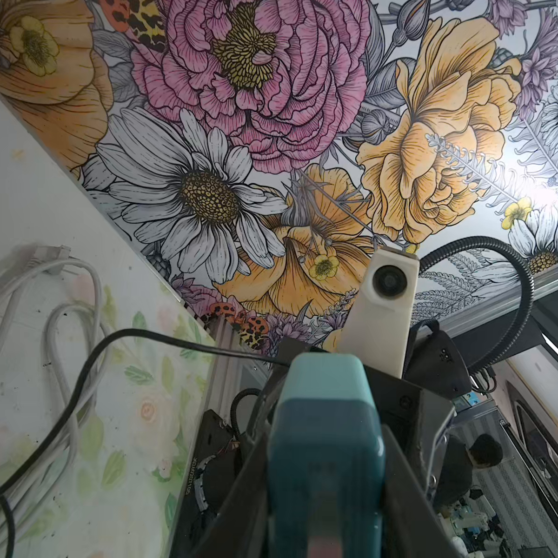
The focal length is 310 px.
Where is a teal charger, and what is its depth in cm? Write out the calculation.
Position in the image: (325, 442)
Endpoints: (267, 455), (384, 455)
Size in the image = 384 - 267 = 117 px
Real size ≈ 2.6 cm
Depth = focal length × real size / size in the image = 310 × 2.6 / 117 = 6.9 cm
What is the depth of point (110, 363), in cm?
38.1
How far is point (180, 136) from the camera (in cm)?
51.1
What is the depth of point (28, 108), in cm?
46.7
